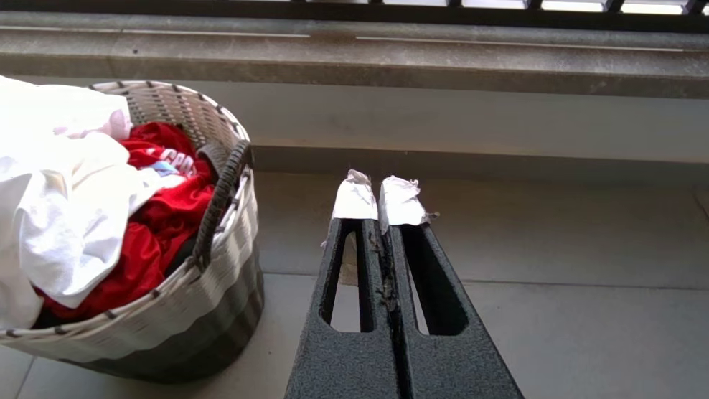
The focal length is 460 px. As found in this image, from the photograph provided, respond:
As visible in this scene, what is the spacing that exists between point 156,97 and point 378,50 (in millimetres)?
359

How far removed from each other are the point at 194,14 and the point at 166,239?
501mm

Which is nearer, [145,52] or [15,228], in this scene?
[15,228]

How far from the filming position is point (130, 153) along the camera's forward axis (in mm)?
515

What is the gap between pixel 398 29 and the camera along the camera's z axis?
796 mm

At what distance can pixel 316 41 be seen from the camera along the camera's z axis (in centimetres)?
77.2

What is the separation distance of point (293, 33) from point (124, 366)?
0.56 meters

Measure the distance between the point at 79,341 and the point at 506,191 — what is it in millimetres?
736

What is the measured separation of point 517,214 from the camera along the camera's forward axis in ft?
2.82

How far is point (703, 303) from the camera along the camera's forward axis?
0.77 metres

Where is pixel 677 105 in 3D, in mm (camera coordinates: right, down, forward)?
(545, -158, 806)

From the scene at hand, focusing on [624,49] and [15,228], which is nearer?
[15,228]

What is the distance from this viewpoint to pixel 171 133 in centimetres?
57.8

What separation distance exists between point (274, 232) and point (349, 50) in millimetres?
344

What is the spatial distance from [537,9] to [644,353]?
56.1 cm

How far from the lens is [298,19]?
2.609ft

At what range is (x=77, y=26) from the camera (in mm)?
778

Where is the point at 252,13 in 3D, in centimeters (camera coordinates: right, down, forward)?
(-17.4, -31.4, 78.6)

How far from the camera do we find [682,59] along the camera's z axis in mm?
765

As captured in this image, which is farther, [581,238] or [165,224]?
[581,238]

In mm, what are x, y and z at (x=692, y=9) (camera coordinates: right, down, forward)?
(534, -301, 759)
